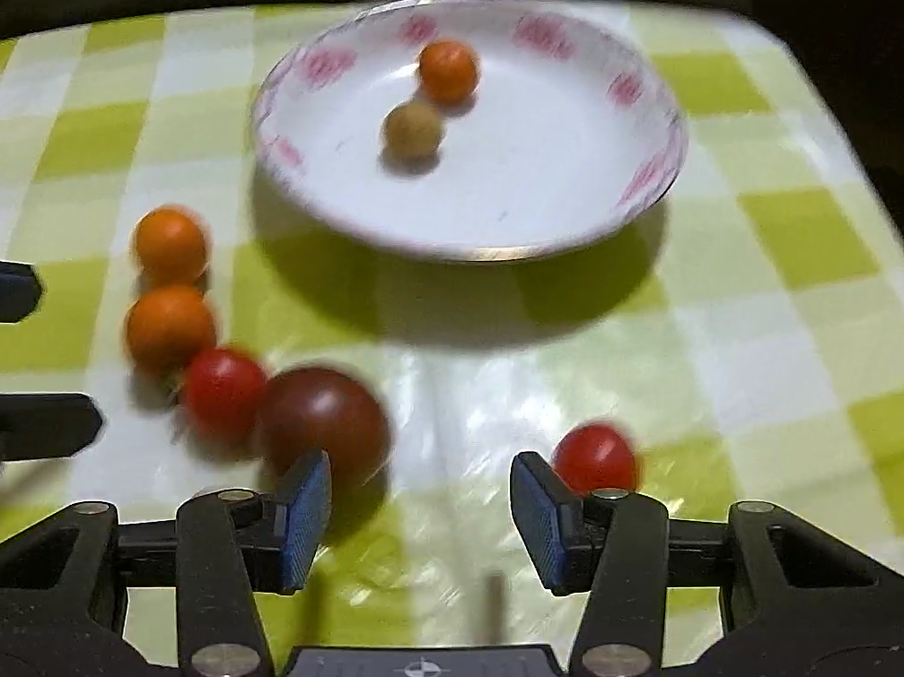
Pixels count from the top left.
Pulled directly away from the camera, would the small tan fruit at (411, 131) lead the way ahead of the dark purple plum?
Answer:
yes
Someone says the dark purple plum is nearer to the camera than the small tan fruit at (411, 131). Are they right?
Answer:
yes
